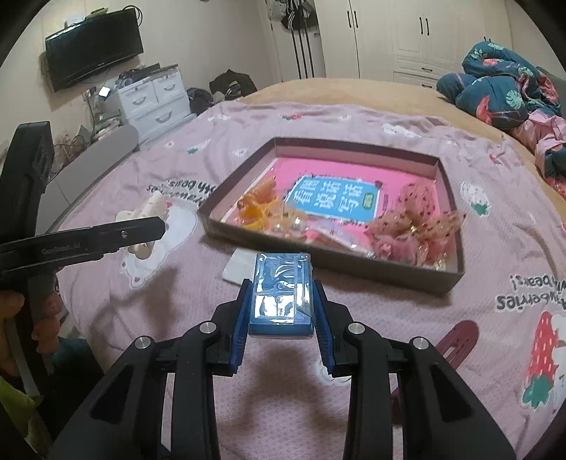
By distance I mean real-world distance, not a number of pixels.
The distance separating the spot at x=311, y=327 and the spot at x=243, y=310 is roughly 3.1 cm.
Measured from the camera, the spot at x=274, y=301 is 9.8 cm away.
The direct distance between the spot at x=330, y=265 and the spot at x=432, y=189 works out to 22.1 cm.
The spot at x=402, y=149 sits 30.0 cm from the camera.
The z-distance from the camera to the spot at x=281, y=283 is 10.5 cm.
